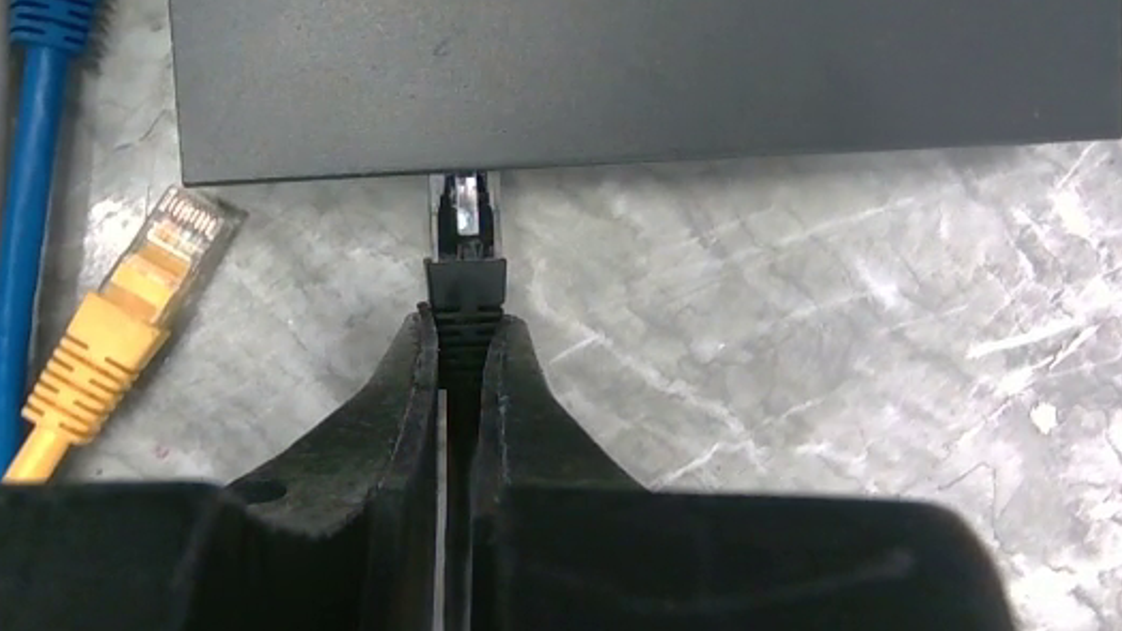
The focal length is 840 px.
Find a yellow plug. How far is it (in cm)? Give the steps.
Location: (122, 324)
Edge pixels: (75, 316), (146, 363)
Size in pixels = sqrt((146 - 75)^2 + (363 - 316)^2) = 85 px
Physical size ≈ 1.3 cm
Distance from the camera = focal length * physical size / size in pixels = 840 * 1.3 / 85 = 12.8 cm
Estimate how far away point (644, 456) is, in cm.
16.2
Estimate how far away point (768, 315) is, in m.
0.164
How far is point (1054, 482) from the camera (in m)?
0.176
